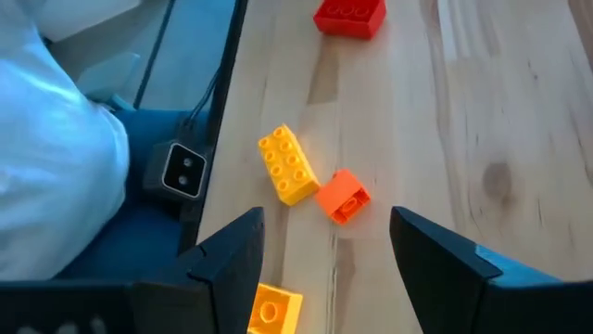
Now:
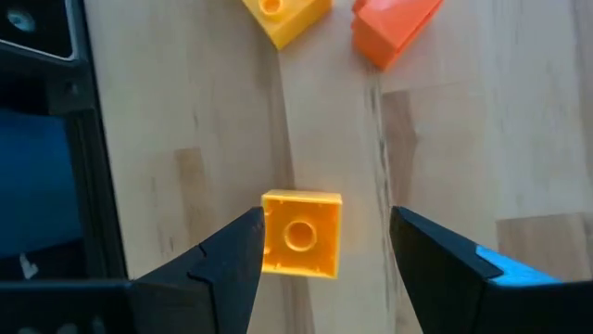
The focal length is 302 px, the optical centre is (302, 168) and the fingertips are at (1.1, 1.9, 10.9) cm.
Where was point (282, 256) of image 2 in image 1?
[256, 323]
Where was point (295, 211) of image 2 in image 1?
[269, 296]
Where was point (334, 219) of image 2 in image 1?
[287, 304]
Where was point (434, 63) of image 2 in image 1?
[369, 226]
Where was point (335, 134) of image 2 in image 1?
[309, 257]
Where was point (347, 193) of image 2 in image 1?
[309, 295]
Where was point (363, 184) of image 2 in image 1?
[319, 289]
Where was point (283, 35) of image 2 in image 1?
[289, 200]
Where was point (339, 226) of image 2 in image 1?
[295, 312]
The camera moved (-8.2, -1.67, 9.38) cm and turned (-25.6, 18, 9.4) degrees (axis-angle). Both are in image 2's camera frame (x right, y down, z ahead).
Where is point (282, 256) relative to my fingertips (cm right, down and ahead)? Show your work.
In image 1: (256, 323)
Lens distortion: small
With the camera's turn undone = (256, 323) rotated by (25.6, -18, -9.4) degrees = (177, 195)
Shift in x = 177 - 282 = -105 px
Pixels from centre = 177 - 302 = -125 px
Depth = (focal length · move right - pixels from centre · move ahead) / shift = (302 · (-8.2) - (-125) · 9.38) / (-105) = (-2476.4 - (-1172.5)) / (-105) = -1303.9 / (-105) = 12.4 cm
Right of the camera = (x - centre x) · depth / focal length = (282 - 302) · 12.4 / 302 = -0.8 cm
Down from the camera = (y - centre y) · depth / focal length = (256 - 168) · 12.4 / 302 = 3.6 cm
From the fingertips = (right, down, depth) - fingertips = (-0.8, 3.6, 12.4) - (1.1, 1.9, 10.9) = (-1.9, 1.7, 1.5) cm
Between the fingers? no
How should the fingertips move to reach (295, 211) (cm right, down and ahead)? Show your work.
In image 1: (269, 296)
Lens distortion: small
With the camera's turn undone = (269, 296) rotated by (25.6, -18, -9.4) degrees = (183, 169)
Shift in x = 183 - 295 = -112 px
Pixels from centre = 183 - 302 = -119 px
Depth = (focal length · move right - pixels from centre · move ahead) / shift = (302 · (-8.2) - (-119) · 9.38) / (-112) = (-2476.4 - (-1116.22)) / (-112) = -1360.18 / (-112) = 12.1 cm
Right of the camera = (x - centre x) · depth / focal length = (295 - 302) · 12.1 / 302 = -0.3 cm
Down from the camera = (y - centre y) · depth / focal length = (211 - 168) · 12.1 / 302 = 1.7 cm
From the fingertips = (right, down, depth) - fingertips = (-0.3, 1.7, 12.1) - (1.1, 1.9, 10.9) = (-1.4, -0.2, 1.2) cm
Between the fingers? maybe
